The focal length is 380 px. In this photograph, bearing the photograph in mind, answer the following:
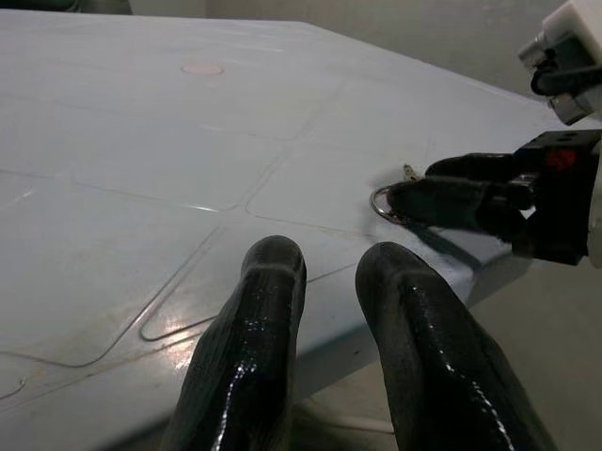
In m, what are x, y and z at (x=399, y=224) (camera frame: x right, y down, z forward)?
(0.056, -0.001, 0.230)

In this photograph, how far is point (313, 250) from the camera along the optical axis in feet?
0.658

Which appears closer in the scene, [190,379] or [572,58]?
[190,379]

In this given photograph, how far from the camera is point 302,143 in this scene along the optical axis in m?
0.313

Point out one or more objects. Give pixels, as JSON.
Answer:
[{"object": "metal ring", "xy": [381, 201]}]

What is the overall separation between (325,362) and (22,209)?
0.573ft

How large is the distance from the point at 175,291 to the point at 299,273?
0.319 ft

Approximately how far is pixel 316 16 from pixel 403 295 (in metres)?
1.095

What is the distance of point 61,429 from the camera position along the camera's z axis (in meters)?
0.117

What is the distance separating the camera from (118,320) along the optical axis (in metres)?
0.150

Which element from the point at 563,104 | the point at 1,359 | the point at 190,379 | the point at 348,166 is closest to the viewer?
the point at 190,379

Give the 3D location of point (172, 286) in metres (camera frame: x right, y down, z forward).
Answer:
(-0.058, 0.027, 0.169)

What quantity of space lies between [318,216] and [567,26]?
14.2cm

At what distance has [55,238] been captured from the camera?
0.185 m

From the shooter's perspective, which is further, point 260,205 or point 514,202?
point 260,205

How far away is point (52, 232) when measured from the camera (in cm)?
18.8

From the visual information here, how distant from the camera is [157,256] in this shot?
0.182 meters

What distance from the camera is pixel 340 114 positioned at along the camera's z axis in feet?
1.257
